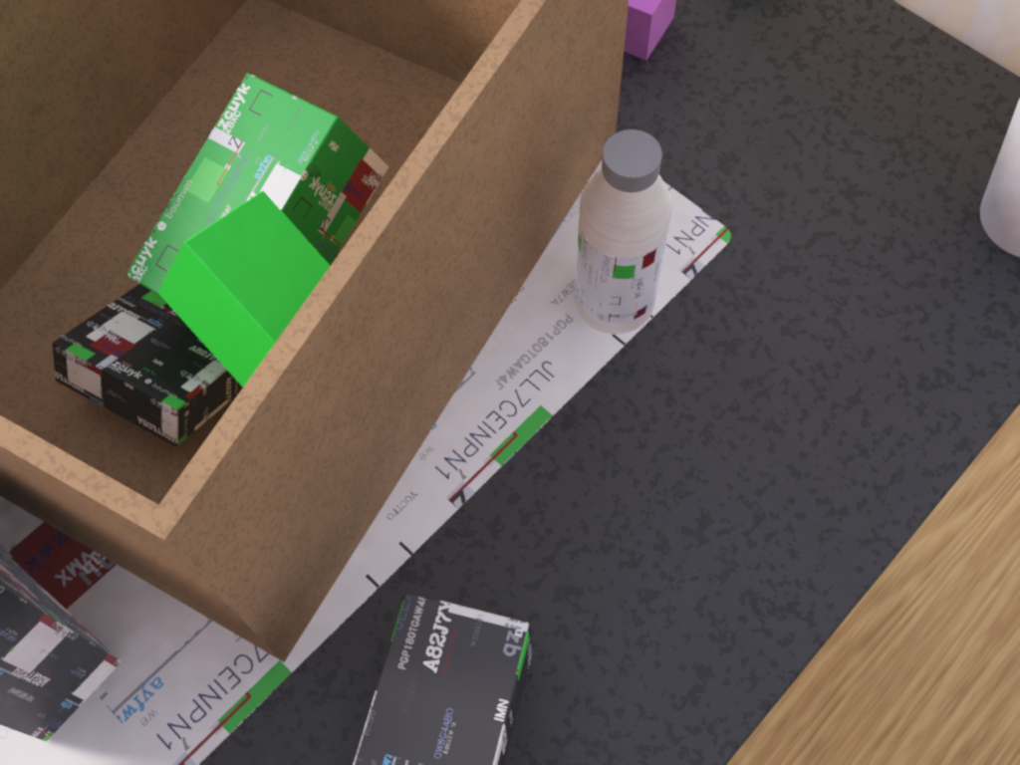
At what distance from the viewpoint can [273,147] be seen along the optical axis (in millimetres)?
611

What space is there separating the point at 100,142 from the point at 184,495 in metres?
0.403

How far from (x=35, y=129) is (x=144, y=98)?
0.323 ft

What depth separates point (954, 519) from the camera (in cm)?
158.2

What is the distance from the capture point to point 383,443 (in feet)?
1.997

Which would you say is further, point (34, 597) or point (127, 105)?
point (127, 105)

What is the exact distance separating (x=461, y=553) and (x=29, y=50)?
381 millimetres

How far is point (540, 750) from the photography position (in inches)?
23.60

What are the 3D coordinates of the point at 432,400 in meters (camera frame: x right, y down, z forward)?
(-0.044, 0.011, 0.655)

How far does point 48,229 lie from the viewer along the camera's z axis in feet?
2.426

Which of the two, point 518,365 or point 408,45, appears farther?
point 408,45

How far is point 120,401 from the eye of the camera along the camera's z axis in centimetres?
64.0

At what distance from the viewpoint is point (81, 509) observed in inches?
19.17

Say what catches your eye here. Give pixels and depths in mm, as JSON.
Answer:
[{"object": "bottle", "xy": [623, 235], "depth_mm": 606}, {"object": "box", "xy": [144, 367], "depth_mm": 640}]

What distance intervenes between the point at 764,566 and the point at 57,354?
41.6 centimetres

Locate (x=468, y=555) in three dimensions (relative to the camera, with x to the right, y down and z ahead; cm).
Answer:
(-2.3, 9.8, 64.6)

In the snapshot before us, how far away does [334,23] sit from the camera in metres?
0.805

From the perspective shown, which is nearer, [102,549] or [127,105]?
[102,549]
